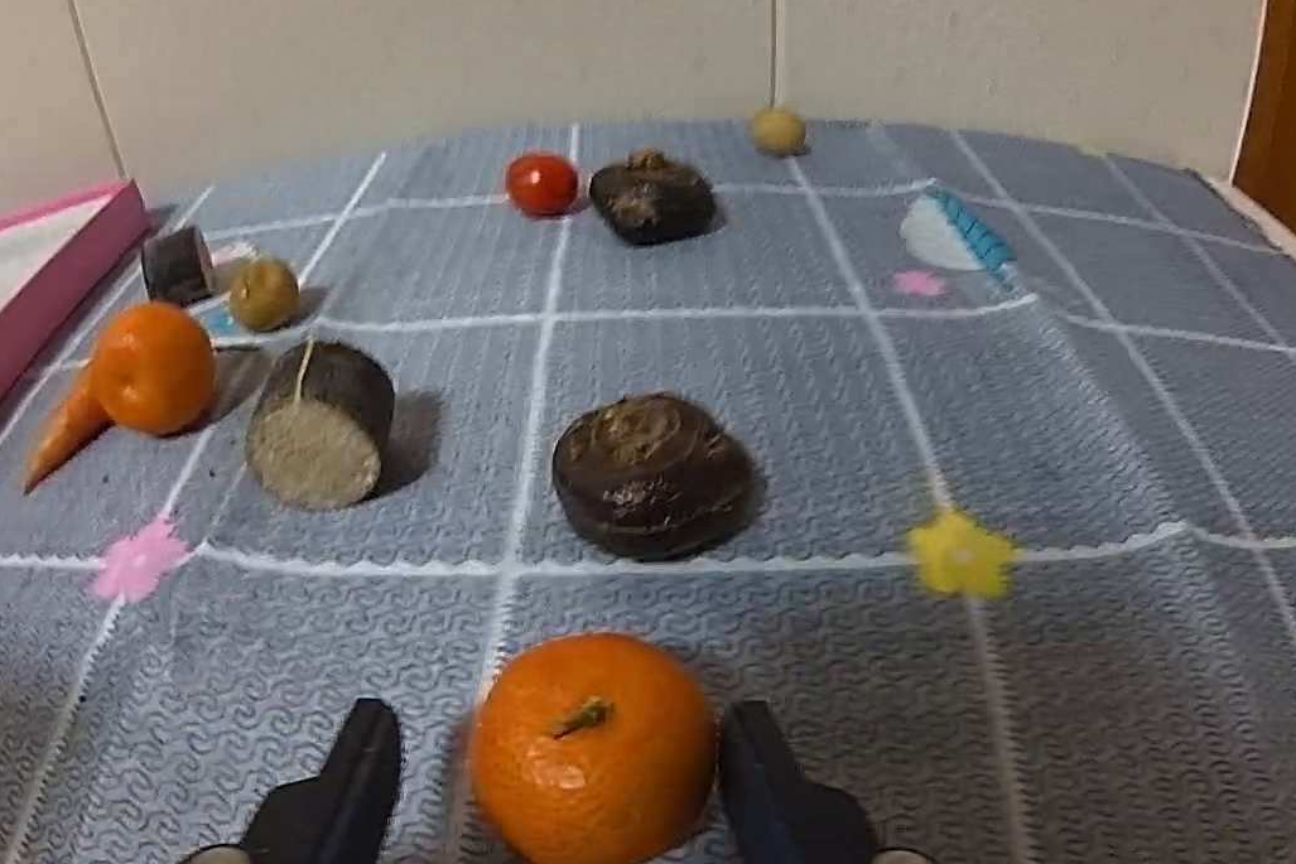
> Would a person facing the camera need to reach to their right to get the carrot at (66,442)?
yes
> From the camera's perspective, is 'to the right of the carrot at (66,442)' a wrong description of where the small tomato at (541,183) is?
no
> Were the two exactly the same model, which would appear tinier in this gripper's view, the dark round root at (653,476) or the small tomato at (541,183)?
the small tomato
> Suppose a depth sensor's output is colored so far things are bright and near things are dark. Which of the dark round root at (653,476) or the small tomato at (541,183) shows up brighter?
the small tomato
